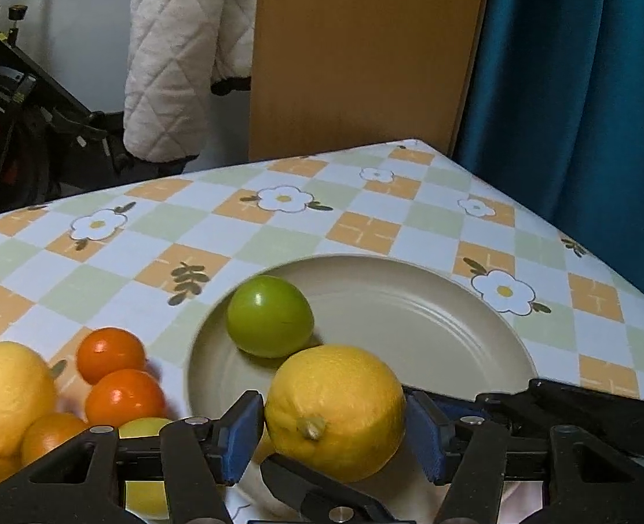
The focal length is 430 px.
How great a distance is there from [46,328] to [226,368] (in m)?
0.14

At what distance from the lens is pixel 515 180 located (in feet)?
1.96

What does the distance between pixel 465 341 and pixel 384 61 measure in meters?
0.45

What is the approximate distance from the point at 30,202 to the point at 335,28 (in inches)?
39.81

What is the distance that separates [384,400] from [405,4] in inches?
21.90

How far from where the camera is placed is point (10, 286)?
286 millimetres

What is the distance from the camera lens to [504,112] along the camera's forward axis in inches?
22.31

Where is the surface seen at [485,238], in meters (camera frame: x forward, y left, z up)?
(0.394, -0.156, 0.024)

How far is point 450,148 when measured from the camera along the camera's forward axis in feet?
2.11

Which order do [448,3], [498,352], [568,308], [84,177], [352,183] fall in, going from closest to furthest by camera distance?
1. [498,352]
2. [568,308]
3. [352,183]
4. [448,3]
5. [84,177]

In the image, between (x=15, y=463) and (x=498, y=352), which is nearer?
(x=15, y=463)

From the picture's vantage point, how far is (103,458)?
7.7 cm

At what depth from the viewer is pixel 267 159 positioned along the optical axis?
66.9cm

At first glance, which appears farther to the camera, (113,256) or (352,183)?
(352,183)

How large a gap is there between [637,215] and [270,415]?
490 millimetres

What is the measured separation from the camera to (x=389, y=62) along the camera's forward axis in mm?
567

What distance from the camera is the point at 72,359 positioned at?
23.9 cm

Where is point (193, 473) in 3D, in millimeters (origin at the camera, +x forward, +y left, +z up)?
(76, 26, -41)

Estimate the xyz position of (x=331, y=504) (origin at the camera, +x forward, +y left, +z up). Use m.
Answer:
(0.110, -0.002, -0.069)

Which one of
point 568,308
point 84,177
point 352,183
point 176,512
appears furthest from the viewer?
point 84,177

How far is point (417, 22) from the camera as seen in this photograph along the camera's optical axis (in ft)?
1.73

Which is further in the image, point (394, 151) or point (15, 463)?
point (394, 151)

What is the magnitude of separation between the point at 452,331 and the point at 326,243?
5.30 inches
